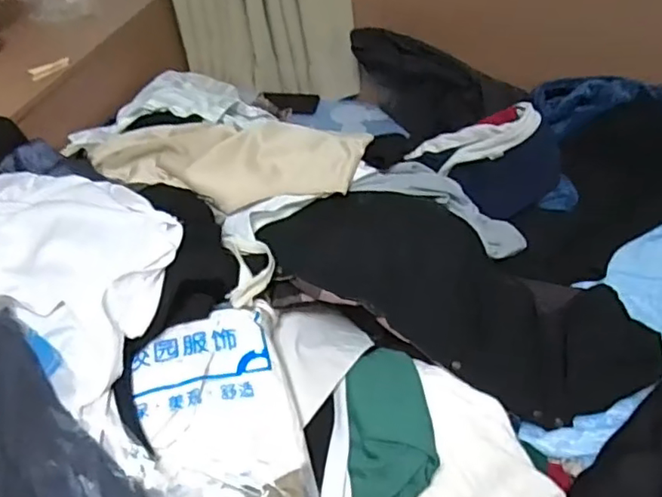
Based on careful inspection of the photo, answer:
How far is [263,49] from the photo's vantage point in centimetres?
140.7

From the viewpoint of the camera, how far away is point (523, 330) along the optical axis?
83.1 cm

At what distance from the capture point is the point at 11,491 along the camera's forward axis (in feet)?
1.920

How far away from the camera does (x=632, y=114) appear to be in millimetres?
1150

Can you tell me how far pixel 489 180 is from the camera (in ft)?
3.535

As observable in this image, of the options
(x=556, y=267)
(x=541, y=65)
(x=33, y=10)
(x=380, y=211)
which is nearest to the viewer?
(x=380, y=211)

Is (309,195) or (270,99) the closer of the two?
(309,195)

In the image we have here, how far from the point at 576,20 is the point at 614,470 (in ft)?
5.596

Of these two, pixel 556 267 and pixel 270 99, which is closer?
pixel 556 267

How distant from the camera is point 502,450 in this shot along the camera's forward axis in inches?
28.59

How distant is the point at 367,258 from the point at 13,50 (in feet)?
3.169

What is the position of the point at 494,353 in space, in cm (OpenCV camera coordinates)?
(22.5, 14.4, 80.5)

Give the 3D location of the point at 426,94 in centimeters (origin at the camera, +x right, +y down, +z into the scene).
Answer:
(20.6, -33.4, 126.8)

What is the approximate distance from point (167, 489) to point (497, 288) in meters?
0.490

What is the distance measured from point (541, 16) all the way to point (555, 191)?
120.2cm

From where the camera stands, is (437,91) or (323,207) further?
(437,91)

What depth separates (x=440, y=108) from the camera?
1.249m

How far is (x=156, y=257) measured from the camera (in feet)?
2.393

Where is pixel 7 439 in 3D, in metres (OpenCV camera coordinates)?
(-0.340, 0.201, 0.617)

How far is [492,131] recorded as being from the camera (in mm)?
1026

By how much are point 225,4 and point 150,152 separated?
515 millimetres

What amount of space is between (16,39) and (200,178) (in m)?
0.703

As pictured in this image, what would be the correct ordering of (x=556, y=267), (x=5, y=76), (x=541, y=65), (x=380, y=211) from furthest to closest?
1. (x=541, y=65)
2. (x=5, y=76)
3. (x=556, y=267)
4. (x=380, y=211)
